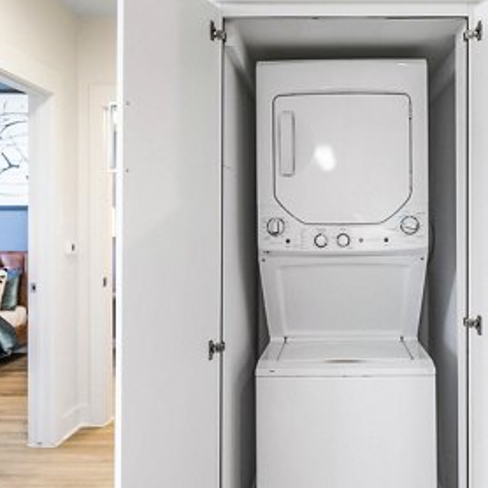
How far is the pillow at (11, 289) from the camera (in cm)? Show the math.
Endpoints: (13, 268), (10, 310)
True span ~ 38.0 cm
Span in the image = sqrt((13 - 10)**2 + (310 - 268)**2) = 42 px
Focal length ~ 590 px
Distance = focal length * true span / span in the image = 590 * 38.0 / 42 = 533.8 cm
